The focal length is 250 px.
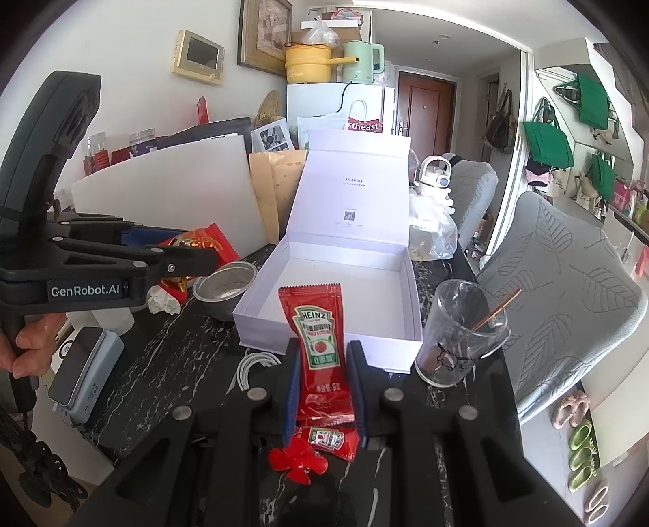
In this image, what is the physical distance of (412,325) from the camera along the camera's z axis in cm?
30.4

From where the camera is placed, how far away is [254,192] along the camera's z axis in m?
0.479

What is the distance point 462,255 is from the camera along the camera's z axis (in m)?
0.524

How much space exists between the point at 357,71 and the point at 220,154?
3.049ft

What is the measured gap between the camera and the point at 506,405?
8.97 inches

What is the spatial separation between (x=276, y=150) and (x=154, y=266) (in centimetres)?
76.7

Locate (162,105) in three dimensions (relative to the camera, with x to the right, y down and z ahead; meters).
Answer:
(-0.418, -0.457, 0.426)

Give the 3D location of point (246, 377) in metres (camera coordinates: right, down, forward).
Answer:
(-0.090, 0.113, 0.266)

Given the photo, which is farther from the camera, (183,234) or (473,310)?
(473,310)

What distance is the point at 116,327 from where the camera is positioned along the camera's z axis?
29.0 centimetres

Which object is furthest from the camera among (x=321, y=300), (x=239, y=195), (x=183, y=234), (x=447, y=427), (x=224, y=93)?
(x=224, y=93)

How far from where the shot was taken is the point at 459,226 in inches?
25.23

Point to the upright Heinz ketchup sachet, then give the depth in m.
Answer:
(319, 345), 0.115 m

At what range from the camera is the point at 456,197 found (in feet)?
2.319

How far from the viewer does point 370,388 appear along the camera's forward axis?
0.078 meters

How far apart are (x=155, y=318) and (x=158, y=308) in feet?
0.061

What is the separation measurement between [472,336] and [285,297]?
0.175 meters

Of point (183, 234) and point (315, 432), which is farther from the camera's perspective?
point (315, 432)

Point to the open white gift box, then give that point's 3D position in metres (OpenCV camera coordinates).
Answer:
(375, 297), at (0.084, 0.027, 0.393)
